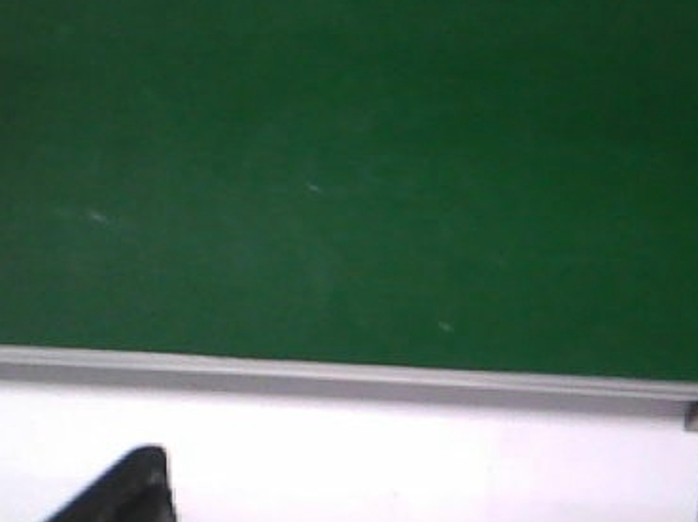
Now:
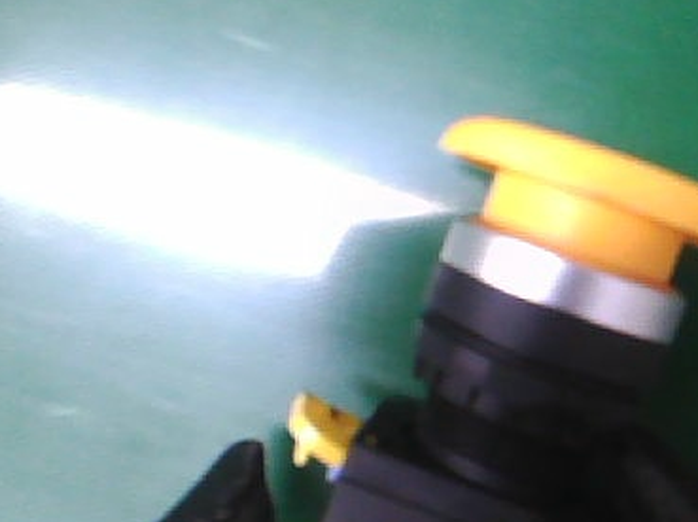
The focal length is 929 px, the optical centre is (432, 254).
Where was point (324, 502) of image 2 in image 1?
on the gripper
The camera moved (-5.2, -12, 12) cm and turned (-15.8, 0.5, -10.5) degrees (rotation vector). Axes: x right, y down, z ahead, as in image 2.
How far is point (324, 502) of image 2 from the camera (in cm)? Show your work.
In image 1: it moves with the camera, so can't triangulate
Depth by eye ≈ 9.5 cm
